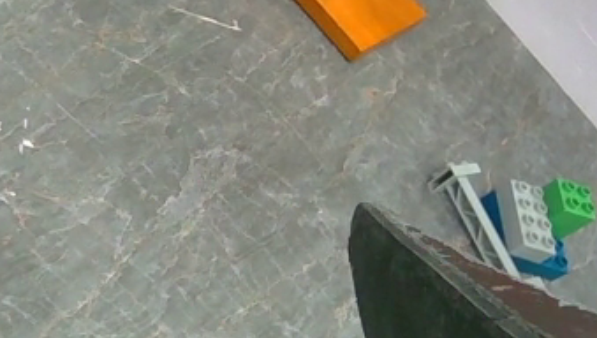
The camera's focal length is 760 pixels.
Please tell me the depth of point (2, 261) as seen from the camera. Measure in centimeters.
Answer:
46.2 centimeters
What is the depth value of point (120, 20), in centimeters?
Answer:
61.4 centimeters
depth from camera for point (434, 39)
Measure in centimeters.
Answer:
81.9 centimeters
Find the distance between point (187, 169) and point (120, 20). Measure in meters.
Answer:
0.145 meters
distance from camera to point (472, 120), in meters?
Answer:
0.779 meters
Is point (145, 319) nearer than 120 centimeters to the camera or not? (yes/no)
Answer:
yes
